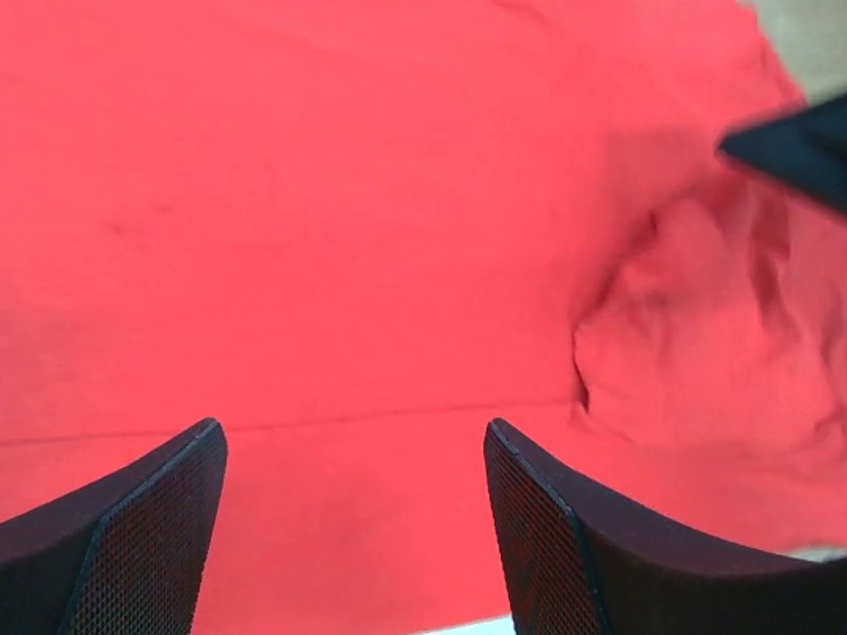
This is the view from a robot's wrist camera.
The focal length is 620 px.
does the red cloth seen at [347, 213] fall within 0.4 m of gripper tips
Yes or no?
yes
